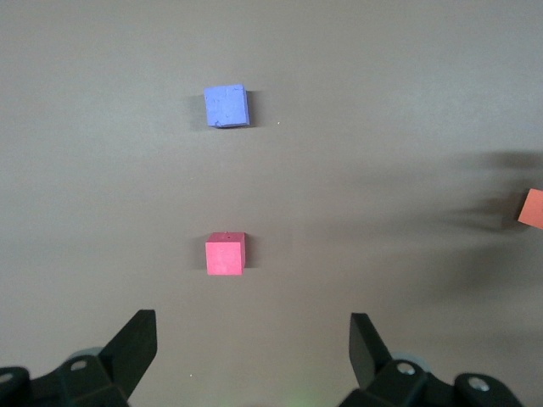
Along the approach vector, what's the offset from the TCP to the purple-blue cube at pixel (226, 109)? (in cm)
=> 36.2
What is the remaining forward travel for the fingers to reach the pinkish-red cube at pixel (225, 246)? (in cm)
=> 38.5
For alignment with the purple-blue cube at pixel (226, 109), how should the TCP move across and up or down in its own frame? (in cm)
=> 6.4 to the left, 18.2 up
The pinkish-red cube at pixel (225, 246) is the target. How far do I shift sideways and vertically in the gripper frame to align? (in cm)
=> 7.2 to the left, 3.7 down
